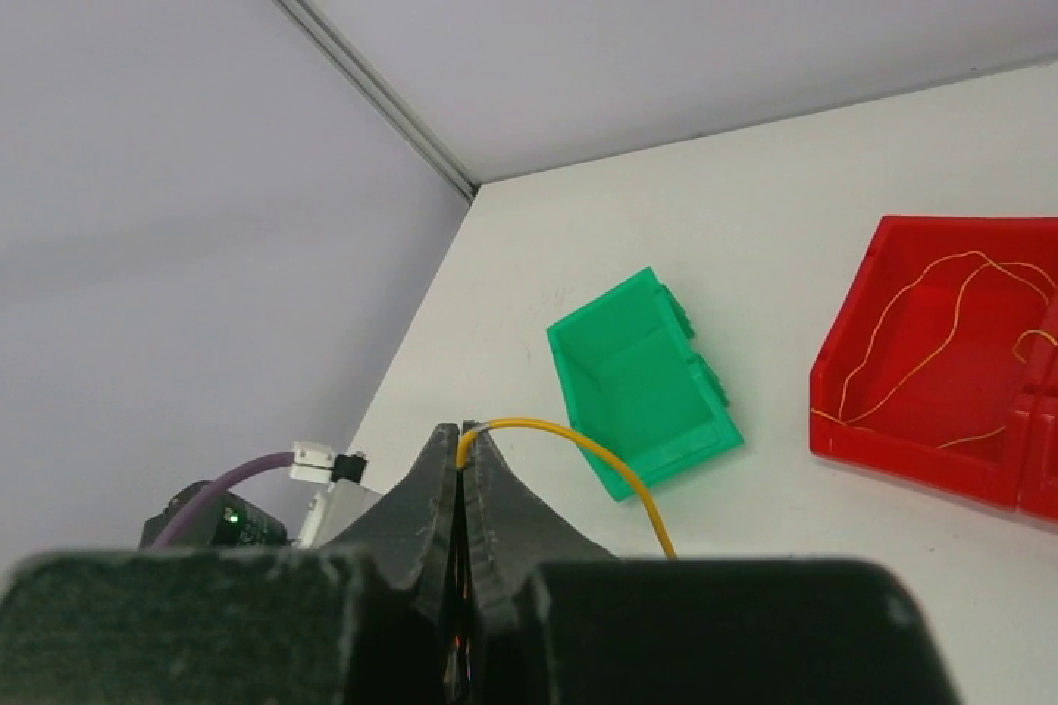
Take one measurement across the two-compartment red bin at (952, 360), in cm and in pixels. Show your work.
True span ≈ 18.6 cm
Opposite edges: (948, 489), (953, 217)
Span in the image = √((953 − 948)² + (489 − 217)²) = 272 px
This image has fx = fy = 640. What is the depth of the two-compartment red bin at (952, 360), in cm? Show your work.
Depth = focal length × true span ÷ span in the image = 640 × 18.6 ÷ 272 = 43.8 cm
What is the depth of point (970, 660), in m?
0.374
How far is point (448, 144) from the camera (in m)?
1.012
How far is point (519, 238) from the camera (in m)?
0.902
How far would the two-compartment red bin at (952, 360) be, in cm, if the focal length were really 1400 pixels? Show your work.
Depth = focal length × true span ÷ span in the image = 1400 × 18.6 ÷ 272 = 95.7 cm
